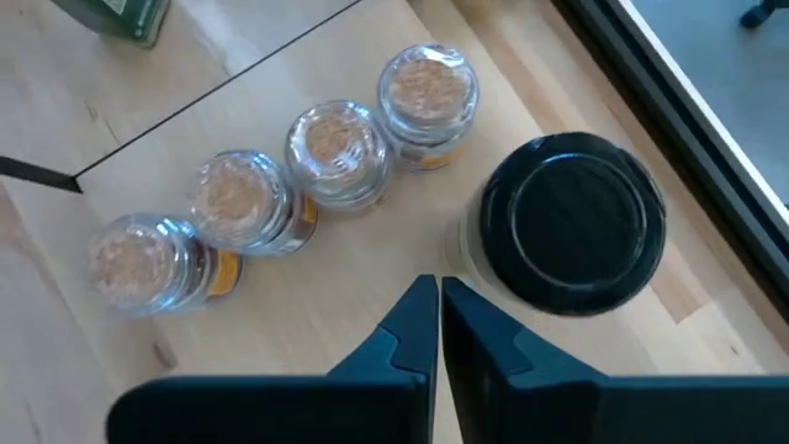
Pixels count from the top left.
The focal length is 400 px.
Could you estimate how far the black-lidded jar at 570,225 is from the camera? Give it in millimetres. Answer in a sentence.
The black-lidded jar at 570,225 has a depth from the camera of 94 mm.

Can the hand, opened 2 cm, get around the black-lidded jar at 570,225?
no

